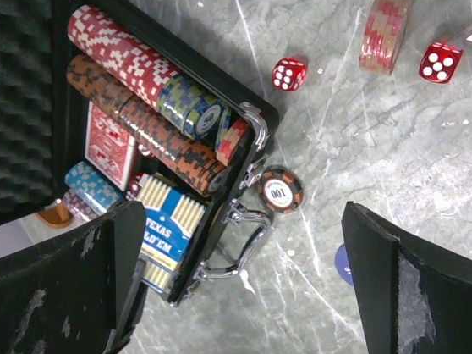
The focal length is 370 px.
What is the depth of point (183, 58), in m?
0.274
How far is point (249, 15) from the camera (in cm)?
26.2
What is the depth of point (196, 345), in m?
0.532
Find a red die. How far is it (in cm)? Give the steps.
Location: (441, 58)
Edge pixels: (424, 56), (454, 69)
Apparent size = sqrt((454 - 424)^2 + (69 - 56)^2) = 33 px
Physical size: about 1.7 cm
Distance from the camera = focal length * physical size / apparent size = 370 * 1.7 / 33 = 19.1 cm
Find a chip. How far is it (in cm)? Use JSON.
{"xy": [279, 185], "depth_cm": 30.6}
